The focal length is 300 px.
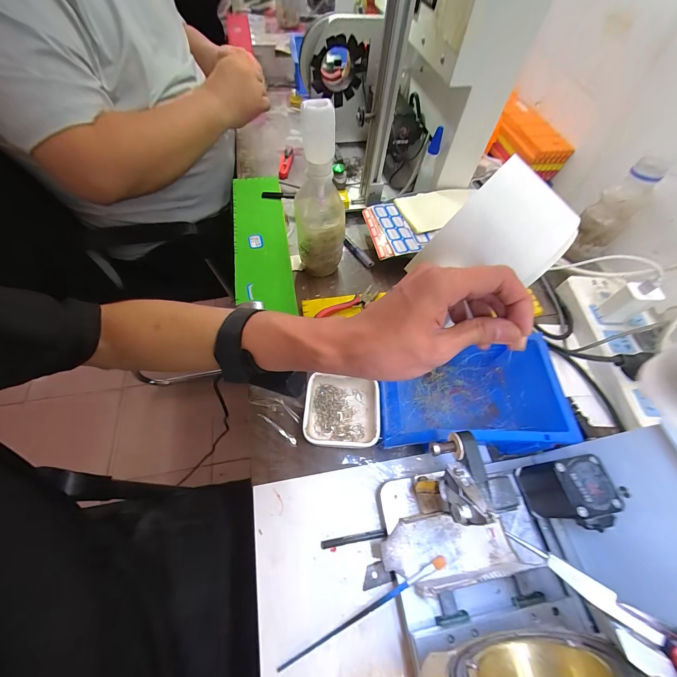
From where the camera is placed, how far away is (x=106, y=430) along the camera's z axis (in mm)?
1028

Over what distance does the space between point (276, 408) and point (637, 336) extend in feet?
1.55

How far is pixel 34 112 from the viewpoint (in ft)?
1.14

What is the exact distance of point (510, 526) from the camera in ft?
0.90

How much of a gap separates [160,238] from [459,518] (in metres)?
0.64

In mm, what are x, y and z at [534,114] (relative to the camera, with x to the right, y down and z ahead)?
(382, -436, 587)

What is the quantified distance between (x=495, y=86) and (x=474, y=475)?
1.563ft

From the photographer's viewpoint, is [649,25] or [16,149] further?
[16,149]

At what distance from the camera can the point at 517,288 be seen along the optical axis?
186 mm

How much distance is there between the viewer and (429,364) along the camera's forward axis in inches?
7.65

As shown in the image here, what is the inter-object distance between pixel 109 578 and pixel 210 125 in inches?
24.52

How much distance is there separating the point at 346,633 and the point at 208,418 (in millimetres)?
905

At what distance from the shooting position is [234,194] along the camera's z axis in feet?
1.73

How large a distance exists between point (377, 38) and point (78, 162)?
44.0 centimetres

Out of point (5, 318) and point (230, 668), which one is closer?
point (5, 318)

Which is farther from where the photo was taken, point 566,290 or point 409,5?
point 566,290

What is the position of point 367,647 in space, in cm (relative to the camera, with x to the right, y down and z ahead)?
(2.5, 26.9, 26.2)

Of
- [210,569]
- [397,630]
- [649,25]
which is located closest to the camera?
[397,630]

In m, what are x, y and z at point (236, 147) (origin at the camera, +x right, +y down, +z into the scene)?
(-0.222, -0.417, 0.656)

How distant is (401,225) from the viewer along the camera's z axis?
474 millimetres

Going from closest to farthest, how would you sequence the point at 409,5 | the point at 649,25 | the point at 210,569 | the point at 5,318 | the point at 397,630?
the point at 5,318 < the point at 397,630 < the point at 409,5 < the point at 210,569 < the point at 649,25

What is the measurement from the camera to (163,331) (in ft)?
0.85

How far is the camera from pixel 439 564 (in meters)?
0.27
